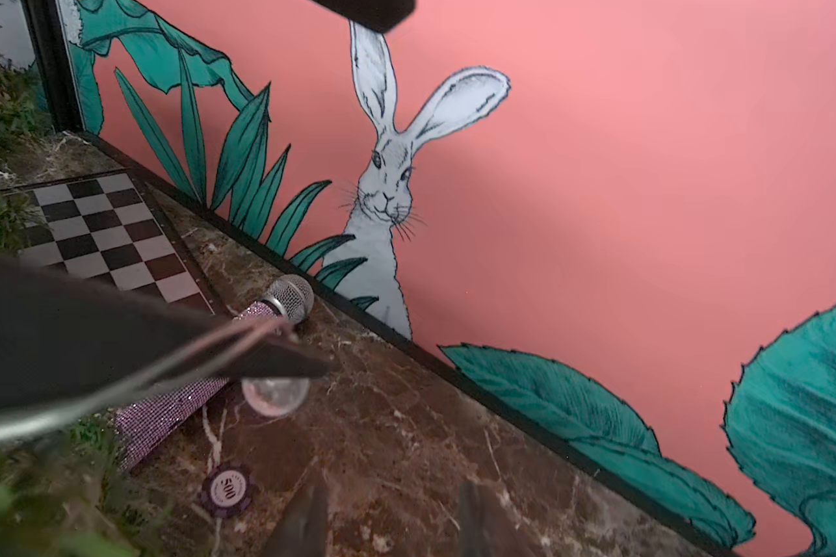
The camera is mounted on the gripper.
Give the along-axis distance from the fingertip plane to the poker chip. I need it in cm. 17.1 cm
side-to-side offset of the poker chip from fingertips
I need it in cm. left: 13.0 cm
